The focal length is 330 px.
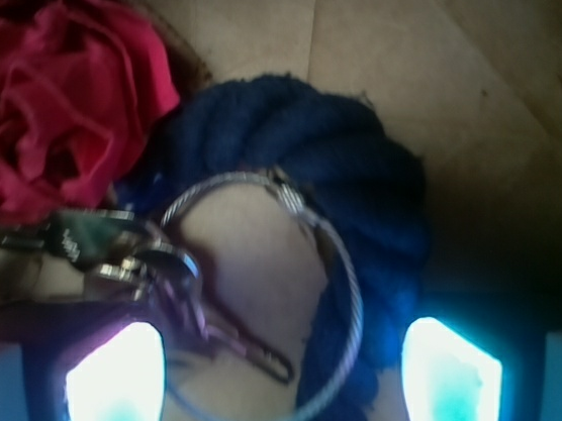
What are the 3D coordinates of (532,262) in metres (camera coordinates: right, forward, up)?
(0.060, 0.077, -0.012)

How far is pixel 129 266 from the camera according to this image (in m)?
0.076

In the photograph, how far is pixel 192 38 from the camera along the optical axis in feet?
0.246

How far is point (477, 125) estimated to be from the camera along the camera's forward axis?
75mm

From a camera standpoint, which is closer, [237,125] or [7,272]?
[237,125]

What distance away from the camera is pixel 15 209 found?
6.5cm

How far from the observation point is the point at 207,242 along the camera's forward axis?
3.17 inches

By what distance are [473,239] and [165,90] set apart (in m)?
0.074

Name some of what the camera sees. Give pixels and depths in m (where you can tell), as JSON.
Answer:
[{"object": "dark blue rope", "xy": [335, 182]}, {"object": "silver keys", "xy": [153, 262], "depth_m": 0.076}, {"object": "red cloth", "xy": [52, 81]}]

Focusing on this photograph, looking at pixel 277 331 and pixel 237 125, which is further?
pixel 277 331

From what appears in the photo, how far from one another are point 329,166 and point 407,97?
1.27 inches

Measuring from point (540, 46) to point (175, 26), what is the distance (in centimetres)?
8.4

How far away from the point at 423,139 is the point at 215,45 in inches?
2.05

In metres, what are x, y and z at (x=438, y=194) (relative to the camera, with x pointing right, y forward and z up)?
(0.036, 0.077, 0.004)

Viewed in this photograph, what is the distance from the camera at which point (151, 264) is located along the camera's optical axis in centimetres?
7.6

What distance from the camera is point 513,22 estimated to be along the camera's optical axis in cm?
7.2

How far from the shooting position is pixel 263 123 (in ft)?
0.198
